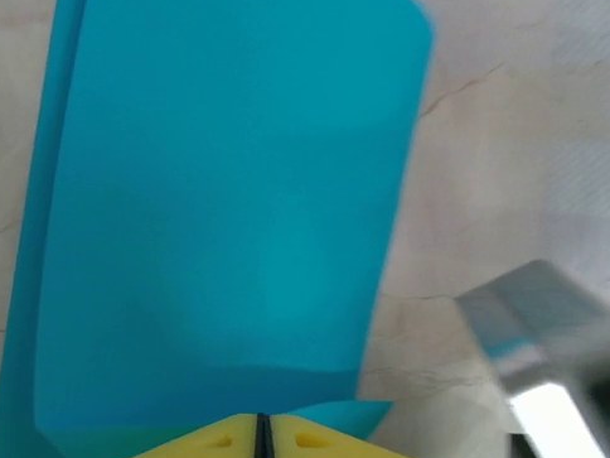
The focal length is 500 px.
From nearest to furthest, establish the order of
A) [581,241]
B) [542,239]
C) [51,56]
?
[51,56]
[542,239]
[581,241]

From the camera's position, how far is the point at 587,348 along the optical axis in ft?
0.28

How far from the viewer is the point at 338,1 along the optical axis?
0.12m

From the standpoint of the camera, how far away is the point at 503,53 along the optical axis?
0.583ft

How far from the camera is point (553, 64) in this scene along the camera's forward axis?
0.21 m

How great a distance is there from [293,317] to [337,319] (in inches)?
0.68

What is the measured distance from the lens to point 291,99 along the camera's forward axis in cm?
11.1

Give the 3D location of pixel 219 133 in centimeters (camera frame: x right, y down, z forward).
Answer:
(-1.7, -1.9, 9.8)

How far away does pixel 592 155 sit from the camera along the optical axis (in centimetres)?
26.3

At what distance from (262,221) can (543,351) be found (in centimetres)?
6.0

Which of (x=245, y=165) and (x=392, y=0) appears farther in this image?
(x=392, y=0)

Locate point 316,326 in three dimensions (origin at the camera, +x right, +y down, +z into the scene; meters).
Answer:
(0.003, 0.025, 0.128)

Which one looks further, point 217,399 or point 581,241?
point 581,241

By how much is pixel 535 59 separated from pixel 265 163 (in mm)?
139

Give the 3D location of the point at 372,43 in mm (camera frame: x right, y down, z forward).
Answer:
(17, -46, 128)

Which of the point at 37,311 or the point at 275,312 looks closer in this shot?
the point at 37,311

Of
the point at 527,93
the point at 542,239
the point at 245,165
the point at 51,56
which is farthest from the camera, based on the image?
the point at 542,239

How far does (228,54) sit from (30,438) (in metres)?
0.08

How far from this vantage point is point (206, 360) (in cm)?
10.3

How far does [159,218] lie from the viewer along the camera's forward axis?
9.1cm

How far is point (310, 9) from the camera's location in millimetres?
111

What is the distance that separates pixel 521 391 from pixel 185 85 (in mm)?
82

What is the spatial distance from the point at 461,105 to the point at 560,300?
0.08 meters
